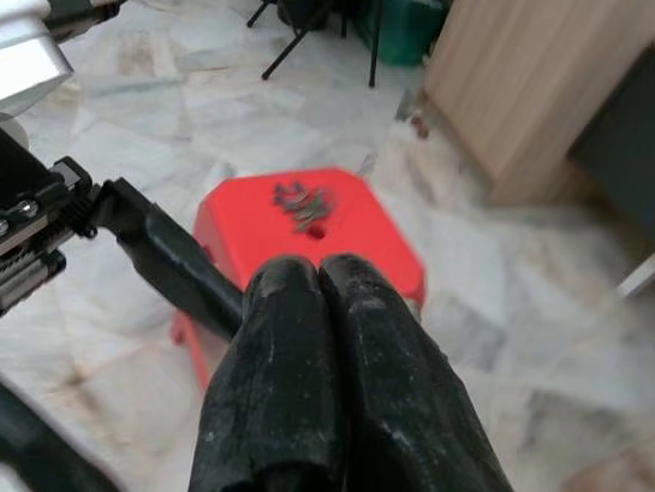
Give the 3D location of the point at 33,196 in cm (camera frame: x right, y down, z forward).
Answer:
(-8.0, -1.3, 12.6)

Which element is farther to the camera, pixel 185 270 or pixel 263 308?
pixel 185 270

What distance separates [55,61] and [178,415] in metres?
0.89

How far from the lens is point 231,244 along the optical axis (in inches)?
25.10

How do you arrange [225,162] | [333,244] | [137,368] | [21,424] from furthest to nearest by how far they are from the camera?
[225,162]
[137,368]
[333,244]
[21,424]

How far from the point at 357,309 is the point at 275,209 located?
64.1 centimetres

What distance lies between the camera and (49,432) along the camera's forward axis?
11.8 cm

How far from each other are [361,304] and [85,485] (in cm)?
9.7

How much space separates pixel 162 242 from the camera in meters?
0.15

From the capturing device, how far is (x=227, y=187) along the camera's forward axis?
71.3 cm

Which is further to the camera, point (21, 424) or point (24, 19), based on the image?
point (21, 424)

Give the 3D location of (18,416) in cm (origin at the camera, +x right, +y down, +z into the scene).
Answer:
(-7.7, 4.3, 11.5)

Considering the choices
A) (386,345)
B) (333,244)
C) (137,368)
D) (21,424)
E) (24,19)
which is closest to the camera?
(386,345)

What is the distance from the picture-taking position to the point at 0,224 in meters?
0.12

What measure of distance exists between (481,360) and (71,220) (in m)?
1.09

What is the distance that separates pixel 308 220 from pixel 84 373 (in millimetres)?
553

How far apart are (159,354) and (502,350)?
2.572 feet

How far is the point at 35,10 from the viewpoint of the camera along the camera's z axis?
0.09 m

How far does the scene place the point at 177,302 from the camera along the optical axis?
157 millimetres

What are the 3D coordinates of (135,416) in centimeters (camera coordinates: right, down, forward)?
(-35.5, 31.5, 86.1)

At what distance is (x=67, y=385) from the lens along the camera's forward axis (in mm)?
867

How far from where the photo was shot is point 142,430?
851mm

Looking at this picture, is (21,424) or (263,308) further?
(21,424)
